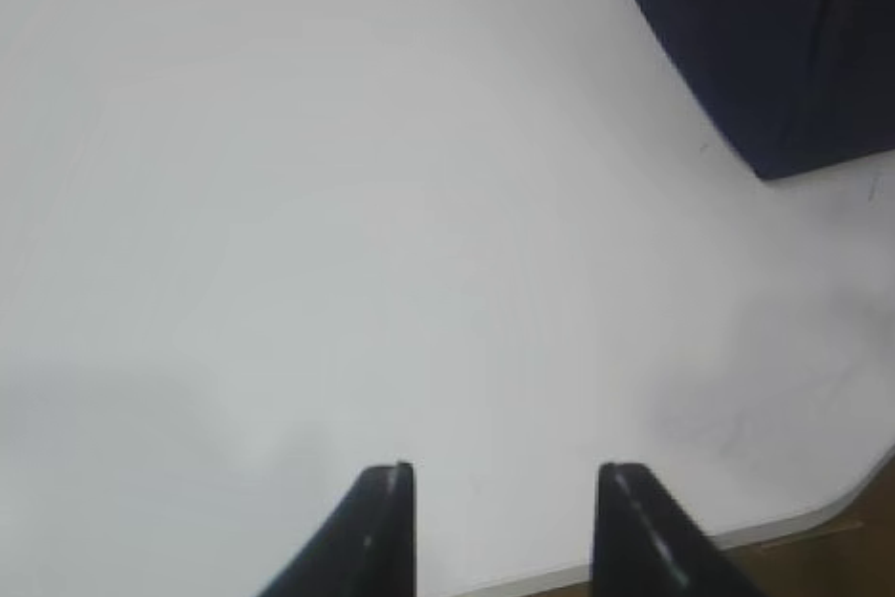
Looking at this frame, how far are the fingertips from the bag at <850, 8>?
Looks like 272 millimeters.

